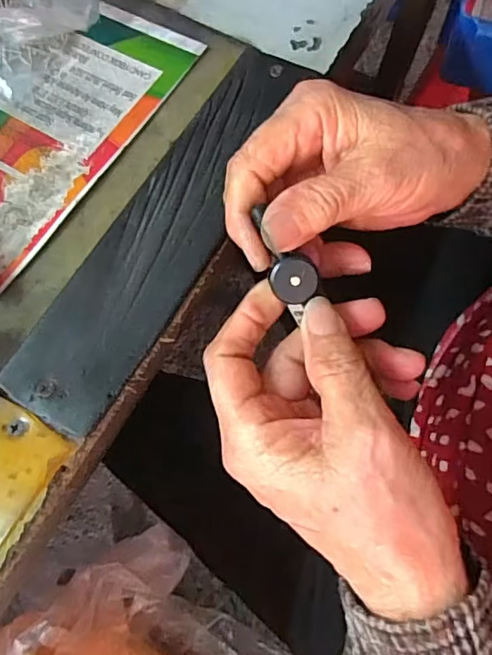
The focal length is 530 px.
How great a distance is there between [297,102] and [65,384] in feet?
0.505

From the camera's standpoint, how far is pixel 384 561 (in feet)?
0.609

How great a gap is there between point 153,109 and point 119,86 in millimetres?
29

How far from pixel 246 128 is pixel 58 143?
0.344 feet

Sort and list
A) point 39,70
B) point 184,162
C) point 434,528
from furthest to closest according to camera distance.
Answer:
point 39,70
point 184,162
point 434,528

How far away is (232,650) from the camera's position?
0.549 m

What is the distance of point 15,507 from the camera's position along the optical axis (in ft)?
0.705

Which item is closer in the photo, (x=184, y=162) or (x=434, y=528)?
(x=434, y=528)

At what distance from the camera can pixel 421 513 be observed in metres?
0.188

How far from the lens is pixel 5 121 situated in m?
0.280

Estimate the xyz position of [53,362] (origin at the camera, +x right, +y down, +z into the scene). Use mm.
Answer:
(-85, 13, 227)

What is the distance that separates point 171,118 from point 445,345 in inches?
9.32

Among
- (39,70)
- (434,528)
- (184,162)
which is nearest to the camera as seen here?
(434,528)

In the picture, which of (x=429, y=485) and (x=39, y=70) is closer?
(x=429, y=485)

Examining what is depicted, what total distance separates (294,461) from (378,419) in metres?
0.033

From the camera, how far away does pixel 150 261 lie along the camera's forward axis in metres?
0.245

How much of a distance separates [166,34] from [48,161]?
0.112 m

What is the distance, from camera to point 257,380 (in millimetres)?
219

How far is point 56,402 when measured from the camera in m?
0.222

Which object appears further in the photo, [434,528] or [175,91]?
[175,91]

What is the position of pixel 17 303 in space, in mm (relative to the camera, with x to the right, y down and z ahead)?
(-111, -13, 245)

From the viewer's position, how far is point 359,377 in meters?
0.201

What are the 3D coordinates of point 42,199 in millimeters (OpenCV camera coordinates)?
(-108, -69, 262)
